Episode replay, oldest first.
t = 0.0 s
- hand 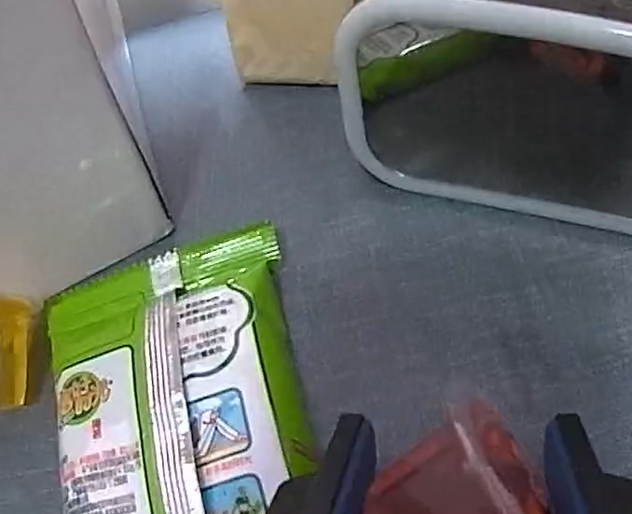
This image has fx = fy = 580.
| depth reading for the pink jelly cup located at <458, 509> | 10 centimetres |
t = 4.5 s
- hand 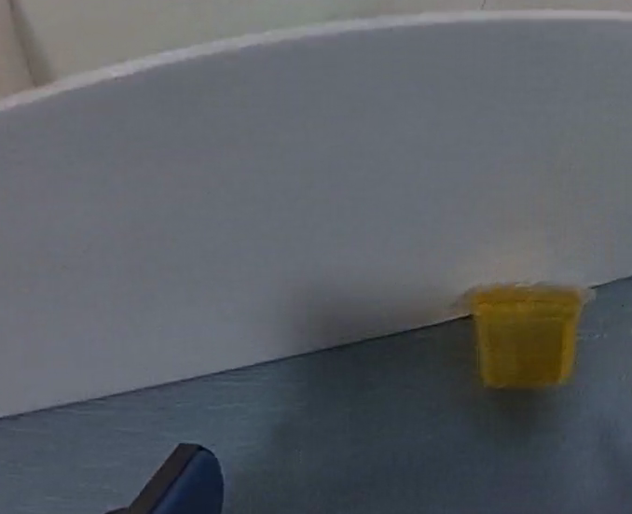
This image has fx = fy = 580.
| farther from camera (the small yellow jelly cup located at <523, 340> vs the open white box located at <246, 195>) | the small yellow jelly cup |
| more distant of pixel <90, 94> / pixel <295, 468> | pixel <295, 468> |
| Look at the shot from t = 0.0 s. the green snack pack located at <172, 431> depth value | 13 centimetres |
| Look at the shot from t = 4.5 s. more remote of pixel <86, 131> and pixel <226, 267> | pixel <226, 267> |
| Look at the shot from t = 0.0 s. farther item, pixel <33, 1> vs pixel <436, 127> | pixel <436, 127> |
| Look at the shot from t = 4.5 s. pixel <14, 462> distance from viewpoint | 18 centimetres |
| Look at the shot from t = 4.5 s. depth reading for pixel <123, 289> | 15 centimetres |
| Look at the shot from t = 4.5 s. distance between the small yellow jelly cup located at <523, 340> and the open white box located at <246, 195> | 9 centimetres |
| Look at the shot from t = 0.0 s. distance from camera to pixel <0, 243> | 16 centimetres |
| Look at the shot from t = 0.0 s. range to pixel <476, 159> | 16 centimetres |
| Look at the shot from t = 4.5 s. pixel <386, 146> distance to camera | 14 centimetres |
